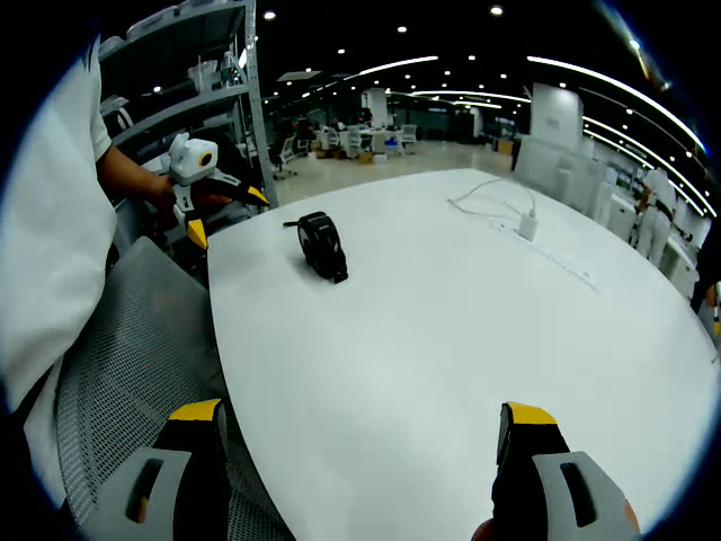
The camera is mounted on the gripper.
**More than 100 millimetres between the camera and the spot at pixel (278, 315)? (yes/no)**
Yes

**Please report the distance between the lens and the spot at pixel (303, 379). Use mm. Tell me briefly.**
225 millimetres, roughly.

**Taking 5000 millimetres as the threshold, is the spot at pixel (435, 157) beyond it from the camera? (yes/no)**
No

